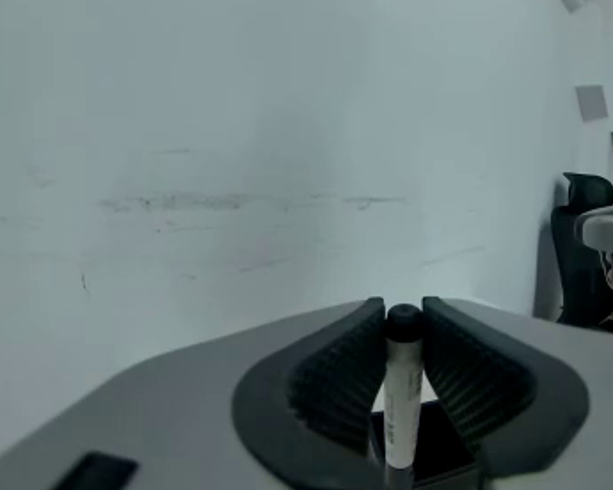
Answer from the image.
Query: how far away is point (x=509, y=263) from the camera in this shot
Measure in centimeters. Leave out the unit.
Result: 72.0
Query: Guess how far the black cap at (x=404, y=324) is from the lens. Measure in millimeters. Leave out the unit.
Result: 108
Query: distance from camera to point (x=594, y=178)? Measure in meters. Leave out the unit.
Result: 0.672
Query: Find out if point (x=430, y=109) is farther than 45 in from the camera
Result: nope
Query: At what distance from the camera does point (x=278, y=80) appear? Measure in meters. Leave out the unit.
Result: 0.367
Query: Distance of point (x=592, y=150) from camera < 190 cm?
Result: yep
